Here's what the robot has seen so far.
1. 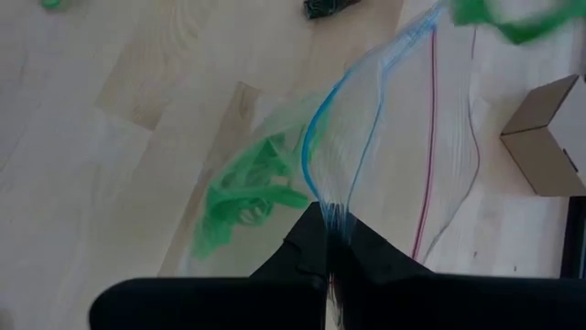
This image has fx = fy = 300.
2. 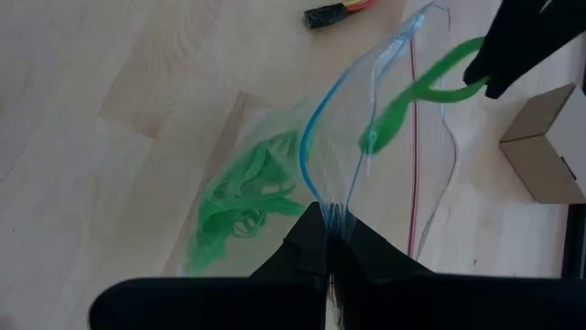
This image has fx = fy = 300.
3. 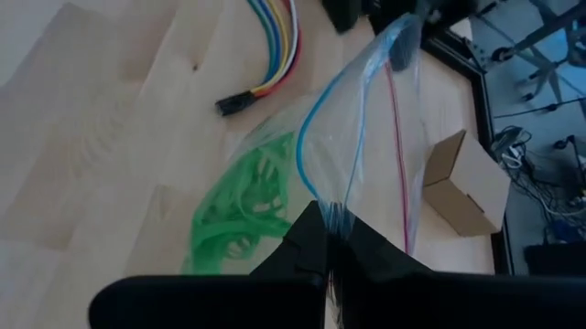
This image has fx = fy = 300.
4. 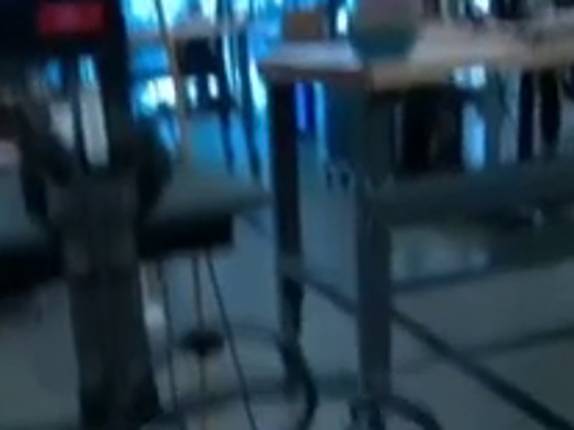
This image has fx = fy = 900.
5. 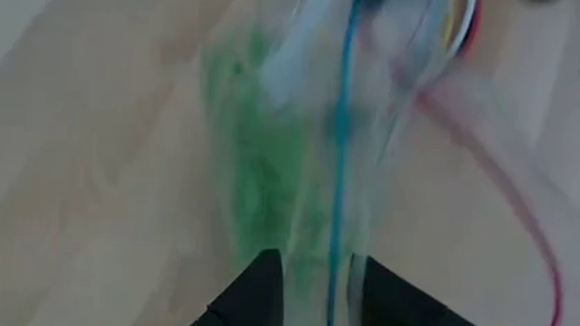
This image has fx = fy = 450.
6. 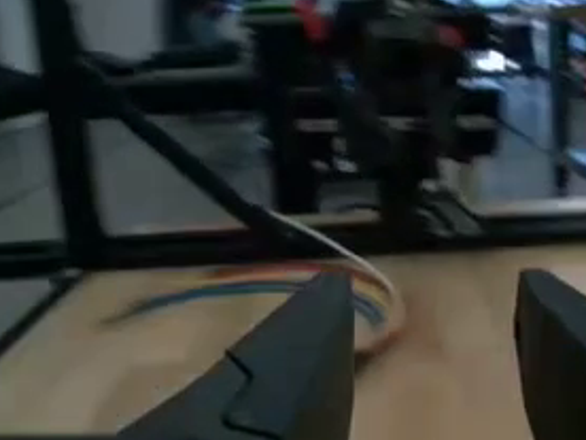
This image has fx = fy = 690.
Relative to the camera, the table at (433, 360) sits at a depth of 53.0 cm.
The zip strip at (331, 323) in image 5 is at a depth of 22.6 cm.
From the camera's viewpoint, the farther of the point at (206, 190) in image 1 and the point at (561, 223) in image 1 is the point at (561, 223) in image 1.
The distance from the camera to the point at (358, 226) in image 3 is 8.2 cm.
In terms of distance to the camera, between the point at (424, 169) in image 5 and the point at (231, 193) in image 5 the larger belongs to the point at (424, 169) in image 5.
